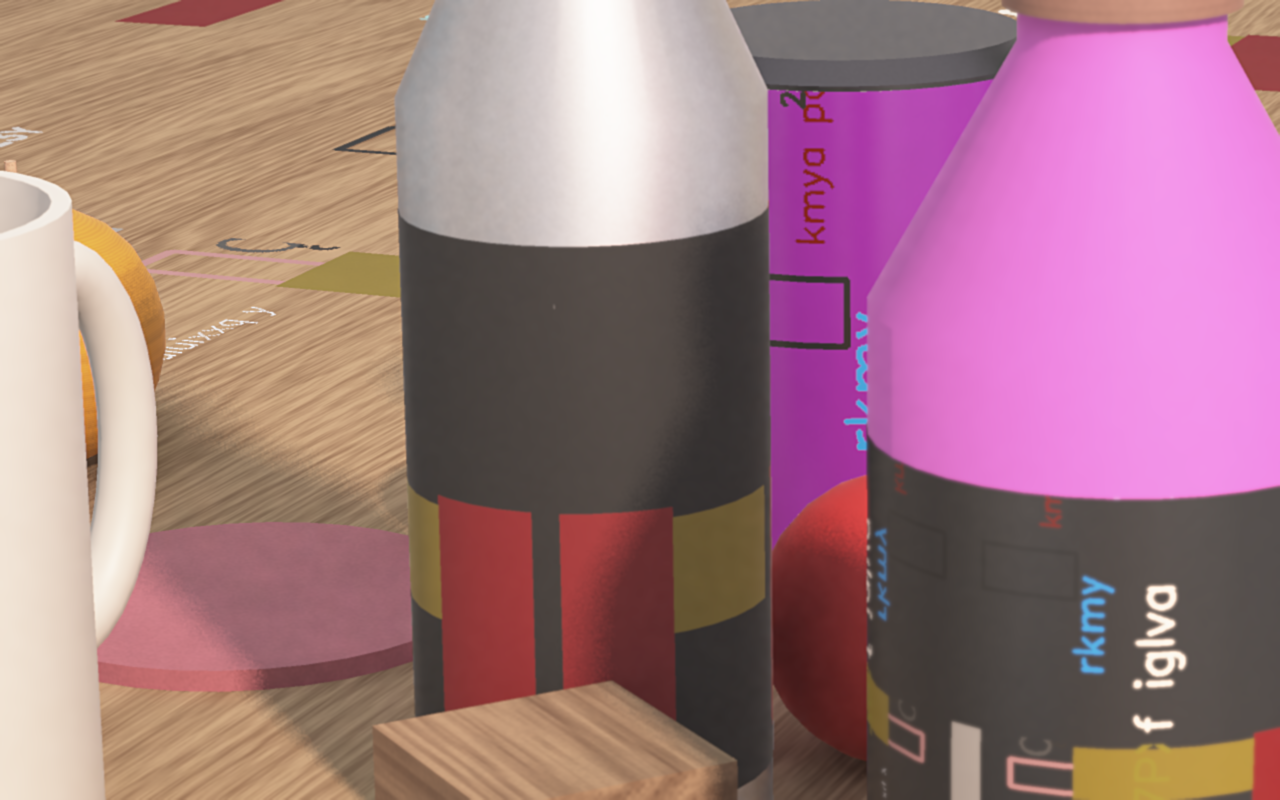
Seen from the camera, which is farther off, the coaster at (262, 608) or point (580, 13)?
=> the coaster at (262, 608)
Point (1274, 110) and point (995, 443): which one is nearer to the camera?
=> point (995, 443)
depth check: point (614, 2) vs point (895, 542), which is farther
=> point (614, 2)
